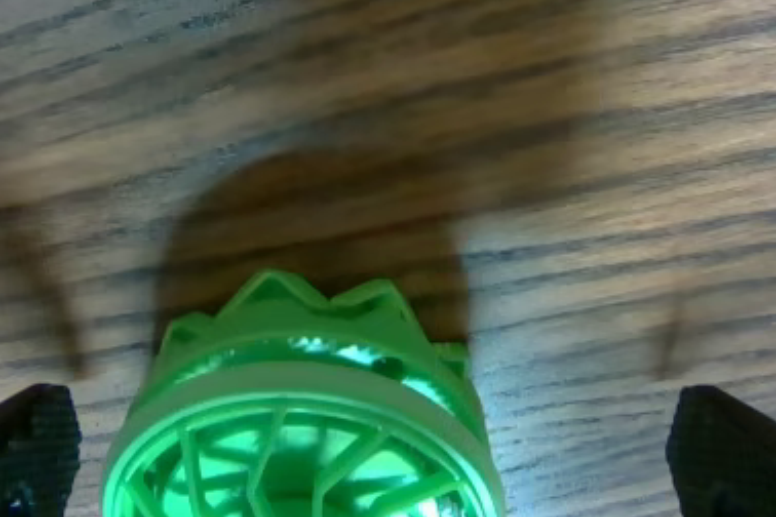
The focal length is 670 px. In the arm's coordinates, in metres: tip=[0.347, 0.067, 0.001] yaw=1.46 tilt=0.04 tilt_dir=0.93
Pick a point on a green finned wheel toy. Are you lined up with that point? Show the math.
Green finned wheel toy: pixel (302, 438)
Spot straight below the gripper: (362, 424)
Gap right in the picture: about -0.007 m
Gap up in the picture: about 0.012 m, after correcting for the viewing angle (in raw pixels, the point is below the landing spot)
Picture right, in the arm's axes = (cos(yaw), sin(yaw)) = (cos(1.46), sin(1.46)) = (0.111, 0.994)
Picture up, in the arm's axes = (-sin(yaw), cos(yaw)) = (-0.994, 0.111)
Move = gap right * picture right + gap up * picture up = -0.007 * (0.111, 0.994) + 0.012 * (-0.994, 0.111) = (-0.013, -0.006) m
Target = tip + move = (0.347, 0.067) + (-0.013, -0.006) = (0.334, 0.061) m
Distance to move = sqrt((-0.013)^2 + (-0.006)^2) = 0.014 m
Lined up (within 0.02 m)? 0.014 < 0.02, so yes
